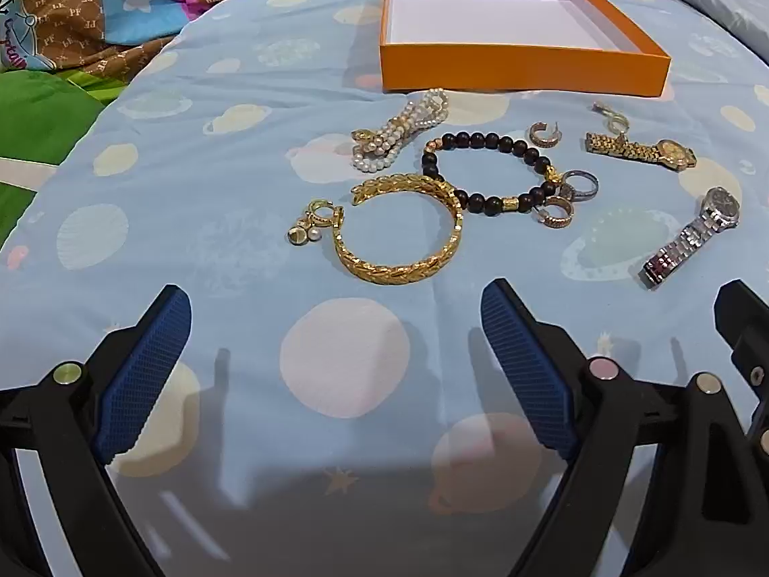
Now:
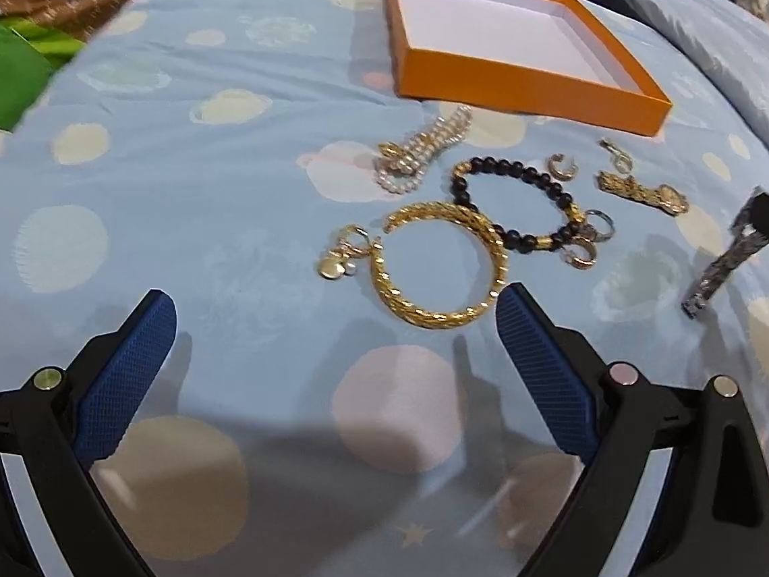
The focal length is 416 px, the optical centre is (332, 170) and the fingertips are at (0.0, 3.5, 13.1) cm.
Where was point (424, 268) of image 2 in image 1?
[387, 233]
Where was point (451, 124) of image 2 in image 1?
[421, 106]
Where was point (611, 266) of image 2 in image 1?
[592, 223]
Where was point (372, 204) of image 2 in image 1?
[345, 183]
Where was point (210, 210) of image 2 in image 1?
[208, 198]
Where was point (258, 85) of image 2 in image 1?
[262, 98]
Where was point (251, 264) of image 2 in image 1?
[233, 236]
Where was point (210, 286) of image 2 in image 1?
[198, 254]
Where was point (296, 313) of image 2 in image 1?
[262, 272]
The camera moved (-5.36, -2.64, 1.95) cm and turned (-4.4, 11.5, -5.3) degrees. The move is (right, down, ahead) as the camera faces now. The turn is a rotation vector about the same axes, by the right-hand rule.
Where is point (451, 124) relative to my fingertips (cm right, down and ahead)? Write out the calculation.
In image 1: (421, 106)
Lens distortion: small
Corrected for the turn = (421, 106) rotated by (4.4, -11.5, 5.3) degrees = (344, 79)
Disparity in x = 344 - 451 = -107 px
Pixels from centre = 344 - 332 = 12 px
Depth = (focal length * move right - pixels from centre * move ahead) / disparity = (416 * (-5.36) - 12 * 1.95) / (-107) = (-2229.76 - 23.4) / (-107) = -2253.16 / (-107) = 21.1 cm
Right of the camera: about 6.2 cm
Down from the camera: about -2.4 cm
From the fingertips = (right, down, depth) - fingertips = (6.2, -2.4, 21.1) - (0.0, 3.5, 13.1) = (6.2, -5.9, 8.0) cm
If I closed now, would that point be between the fingertips? no
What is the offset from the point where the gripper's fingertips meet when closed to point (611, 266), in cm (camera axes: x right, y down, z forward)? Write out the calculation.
In image 1: (592, 223)
Lens distortion: too large to triangulate
Depth: about 16.5 cm
Right of the camera: about 13.6 cm
Down from the camera: about 4.6 cm
From the fingertips = (right, down, depth) - fingertips = (13.6, 4.6, 16.5) - (0.0, 3.5, 13.1) = (13.6, 1.1, 3.4) cm
If I closed now, would that point be between the fingertips? no
